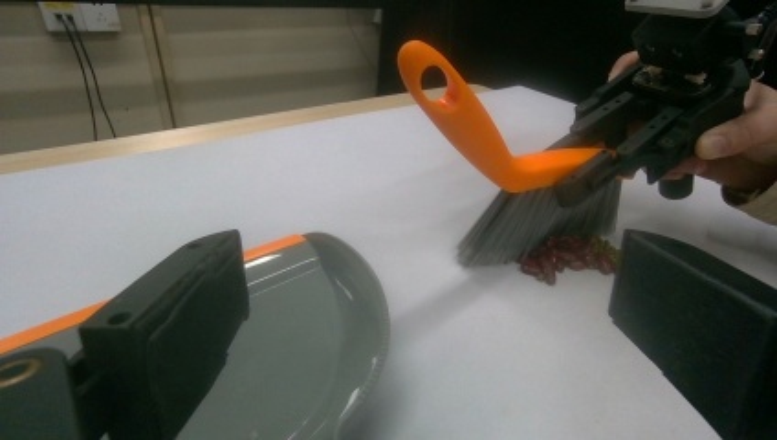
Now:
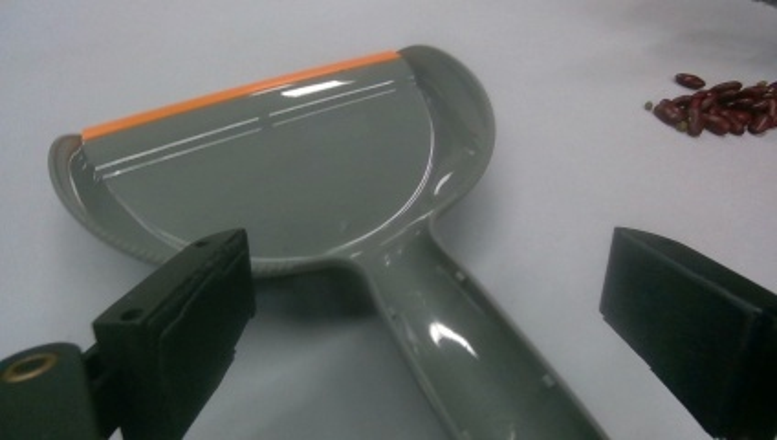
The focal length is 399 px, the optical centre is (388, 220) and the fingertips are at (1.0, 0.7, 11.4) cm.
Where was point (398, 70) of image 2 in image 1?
[307, 252]
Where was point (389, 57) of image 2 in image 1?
[298, 240]
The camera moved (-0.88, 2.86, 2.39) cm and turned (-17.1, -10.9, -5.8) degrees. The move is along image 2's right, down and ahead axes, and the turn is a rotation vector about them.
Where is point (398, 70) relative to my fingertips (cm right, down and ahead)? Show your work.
In image 1: (307, 252)
Lens distortion: small
With the camera's turn undone = (307, 252) rotated by (17.1, 10.9, 5.8) degrees = (387, 127)
Parallax in y = 127 − 70 = 57 px
Pixels from centre = 127 − 220 = -93 px
Depth = (focal length × move down − pixels from centre × move ahead) ÷ parallax = (399 × 2.86 − (-93) × 2.39) ÷ 57 = (1141.14 − (-222.27)) ÷ 57 = 1363.41 ÷ 57 = 23.9 cm
Right of the camera = (x − centre x) × depth ÷ focal length = (398 − 388) × 23.9 ÷ 399 = 0.6 cm
Down from the camera = (y − centre y) × depth ÷ focal length = (70 − 220) × 23.9 ÷ 399 = -9.0 cm
From the fingertips = (right, down, depth) − fingertips = (0.6, -9.0, 23.9) − (1.0, 0.7, 11.4) = (-0.4, -9.7, 12.5) cm
If I closed now, would that point be between the fingertips? no
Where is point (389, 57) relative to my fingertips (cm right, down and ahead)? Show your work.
In image 1: (298, 240)
Lens distortion: small
With the camera's turn undone = (298, 240) rotated by (17.1, 10.9, 5.8) degrees = (379, 114)
Parallax in y = 114 − 57 = 57 px
Pixels from centre = 114 − 220 = -106 px
Depth = (focal length × move down − pixels from centre × move ahead) ÷ parallax = (399 × 2.86 − (-106) × 2.39) ÷ 57 = (1141.14 − (-253.34)) ÷ 57 = 1394.48 ÷ 57 = 24.5 cm
Right of the camera = (x − centre x) × depth ÷ focal length = (389 − 388) × 24.5 ÷ 399 = 0.1 cm
Down from the camera = (y − centre y) × depth ÷ focal length = (57 − 220) × 24.5 ÷ 399 = -10.0 cm
From the fingertips = (right, down, depth) − fingertips = (0.1, -10.0, 24.5) − (1.0, 0.7, 11.4) = (-0.9, -10.7, 13.1) cm
If I closed now, would that point be between the fingertips? no
